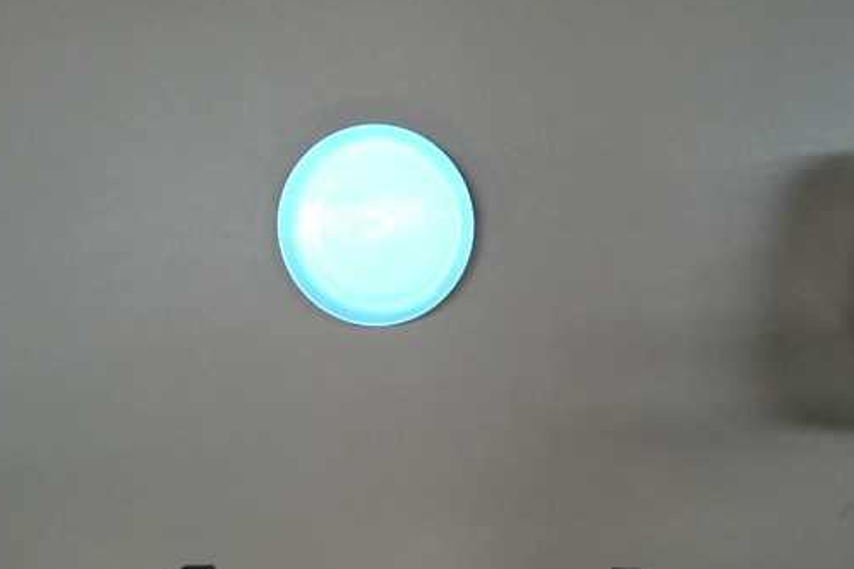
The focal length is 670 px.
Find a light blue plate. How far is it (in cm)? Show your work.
Pixel: (374, 209)
Opposite edges: (376, 125), (376, 324)
Size in the image = 324 - 125 = 199 px
Actual size ≈ 18.4 cm
Depth = focal length × actual size / size in the image = 670 × 18.4 / 199 = 61.9 cm
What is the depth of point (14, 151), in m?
0.652
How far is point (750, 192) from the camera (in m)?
0.607
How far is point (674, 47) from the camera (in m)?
0.594
